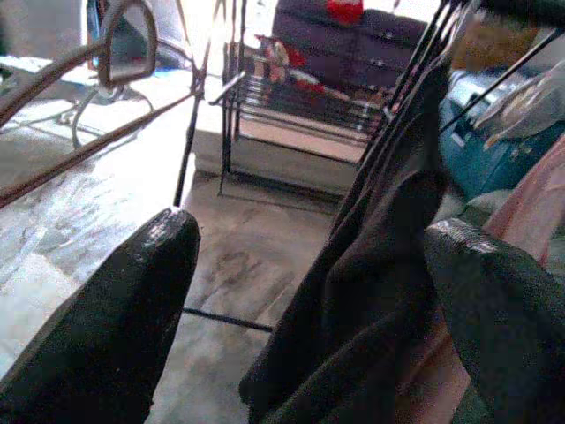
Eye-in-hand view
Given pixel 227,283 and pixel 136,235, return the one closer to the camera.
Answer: Pixel 136,235
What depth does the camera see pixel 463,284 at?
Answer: Roughly 81 millimeters
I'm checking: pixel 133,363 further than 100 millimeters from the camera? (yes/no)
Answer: No
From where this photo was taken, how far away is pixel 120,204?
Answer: Roughly 1255 millimeters
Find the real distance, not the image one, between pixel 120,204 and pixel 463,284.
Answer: Roughly 1324 millimeters
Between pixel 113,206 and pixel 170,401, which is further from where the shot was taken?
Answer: Pixel 113,206
